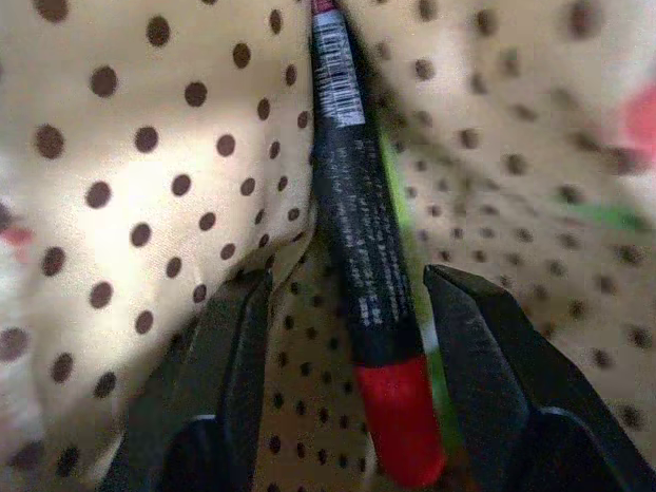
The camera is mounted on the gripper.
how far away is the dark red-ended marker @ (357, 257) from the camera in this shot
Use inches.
Roughly 4.4 in
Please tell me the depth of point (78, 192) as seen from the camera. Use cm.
Roughly 6.2 cm
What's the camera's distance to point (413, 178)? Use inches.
Roughly 5.0 in
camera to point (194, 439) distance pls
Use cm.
Roughly 6.0 cm
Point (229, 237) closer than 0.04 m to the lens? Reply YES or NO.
NO
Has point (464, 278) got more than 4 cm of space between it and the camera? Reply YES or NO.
YES
